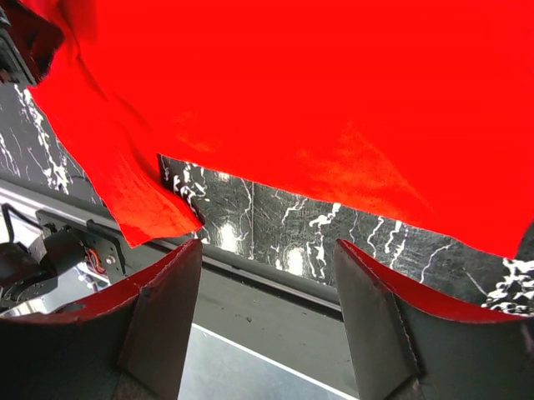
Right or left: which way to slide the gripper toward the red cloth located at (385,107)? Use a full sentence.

To center on the red cloth located at (385,107), the arm must translate right.

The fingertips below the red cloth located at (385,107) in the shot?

Yes.

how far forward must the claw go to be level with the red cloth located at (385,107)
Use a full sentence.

Measured along the approach axis, the fingertips are short of the red cloth located at (385,107) by 12.5 centimetres.

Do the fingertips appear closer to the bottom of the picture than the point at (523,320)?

No.

